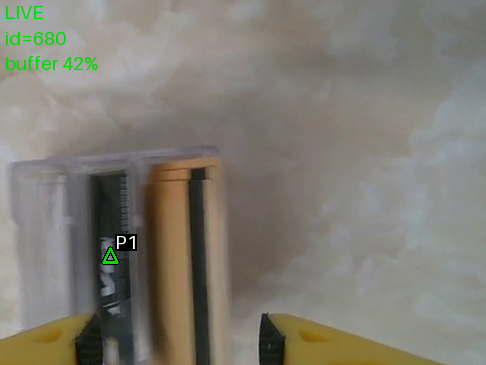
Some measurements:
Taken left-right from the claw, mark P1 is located 2.8 centimetres left.
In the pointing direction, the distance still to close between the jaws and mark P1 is 7.7 centimetres.
